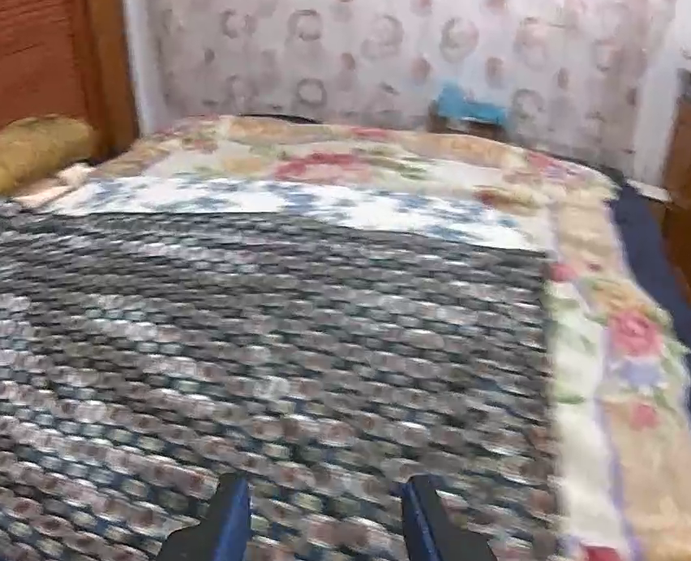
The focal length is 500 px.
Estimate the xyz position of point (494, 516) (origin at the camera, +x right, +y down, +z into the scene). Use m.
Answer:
(0.064, 0.097, 0.186)

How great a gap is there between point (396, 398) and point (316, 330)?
7.1 centimetres

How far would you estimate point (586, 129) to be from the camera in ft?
6.236

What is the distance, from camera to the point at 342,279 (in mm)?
338

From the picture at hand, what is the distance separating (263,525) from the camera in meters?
0.185

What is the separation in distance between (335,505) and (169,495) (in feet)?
0.239

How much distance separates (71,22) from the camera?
115.8cm

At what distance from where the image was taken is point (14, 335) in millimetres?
283

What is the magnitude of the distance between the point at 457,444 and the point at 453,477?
0.019 metres

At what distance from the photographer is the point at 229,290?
0.332m

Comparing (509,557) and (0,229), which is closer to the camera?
(509,557)

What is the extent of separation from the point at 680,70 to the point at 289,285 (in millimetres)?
2197

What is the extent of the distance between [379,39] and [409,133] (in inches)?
29.80

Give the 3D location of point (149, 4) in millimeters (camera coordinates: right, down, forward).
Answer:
(-914, -1385, 2036)

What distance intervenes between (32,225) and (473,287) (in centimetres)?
39.6

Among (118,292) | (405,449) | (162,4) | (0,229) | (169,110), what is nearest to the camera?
(405,449)

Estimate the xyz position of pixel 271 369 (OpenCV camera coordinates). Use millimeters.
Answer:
(-41, 48, 268)

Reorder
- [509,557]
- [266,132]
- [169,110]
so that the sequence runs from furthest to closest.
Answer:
[169,110], [266,132], [509,557]

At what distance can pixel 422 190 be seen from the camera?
119.2 centimetres

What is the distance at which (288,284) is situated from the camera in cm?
33.6

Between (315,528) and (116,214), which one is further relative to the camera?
(116,214)

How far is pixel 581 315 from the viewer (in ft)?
2.556
